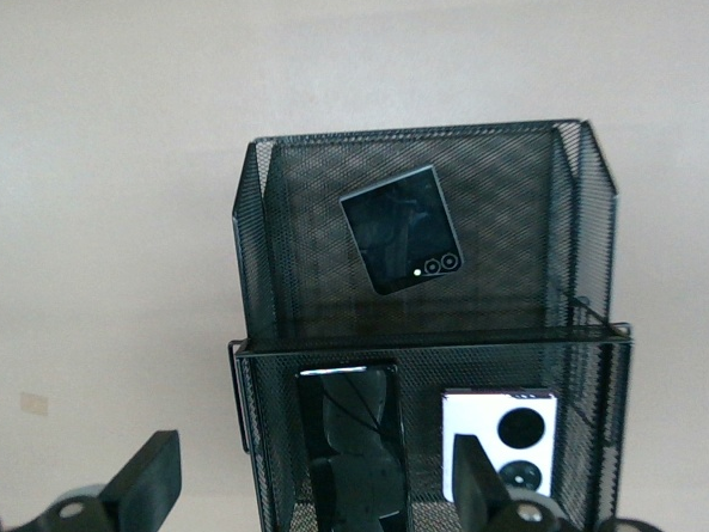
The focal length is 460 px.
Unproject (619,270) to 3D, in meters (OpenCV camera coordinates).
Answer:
(0.245, 0.005, 0.425)

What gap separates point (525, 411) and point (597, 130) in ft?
0.825

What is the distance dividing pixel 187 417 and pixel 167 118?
0.300 metres

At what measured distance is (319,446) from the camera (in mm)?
324

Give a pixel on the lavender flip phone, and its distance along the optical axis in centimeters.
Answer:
(500, 438), 30.8 centimeters

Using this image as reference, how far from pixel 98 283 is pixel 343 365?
0.287m

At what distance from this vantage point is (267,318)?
13.86 inches

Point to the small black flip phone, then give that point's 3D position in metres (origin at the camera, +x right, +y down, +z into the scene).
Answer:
(401, 228), at (0.035, -0.027, 0.348)

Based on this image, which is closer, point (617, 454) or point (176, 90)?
point (617, 454)

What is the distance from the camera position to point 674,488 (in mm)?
474

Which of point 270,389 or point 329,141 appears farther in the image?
point 329,141

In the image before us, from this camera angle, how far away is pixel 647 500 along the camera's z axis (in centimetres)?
47.9

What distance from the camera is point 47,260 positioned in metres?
0.448

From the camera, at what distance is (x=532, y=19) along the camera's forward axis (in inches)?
14.98

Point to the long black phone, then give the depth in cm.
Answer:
(350, 458), 32.5 cm

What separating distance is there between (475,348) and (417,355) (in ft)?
0.126

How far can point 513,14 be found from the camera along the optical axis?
38.0cm

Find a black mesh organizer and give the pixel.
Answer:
(419, 132)

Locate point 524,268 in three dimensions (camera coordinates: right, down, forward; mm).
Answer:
(156, 2, 426)

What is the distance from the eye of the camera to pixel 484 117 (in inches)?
15.73

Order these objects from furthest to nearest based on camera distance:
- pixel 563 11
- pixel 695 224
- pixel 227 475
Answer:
pixel 227 475
pixel 695 224
pixel 563 11
